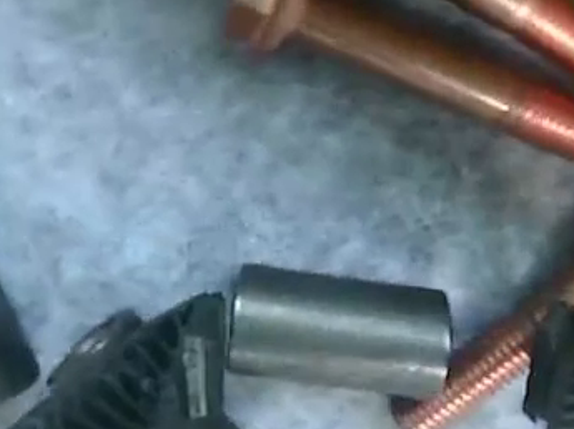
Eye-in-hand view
The grey sleeve @ (340, 330) is approximately 1.6 cm in width.
The real-world length of the grey sleeve @ (340, 330) comes to approximately 3.3 cm.
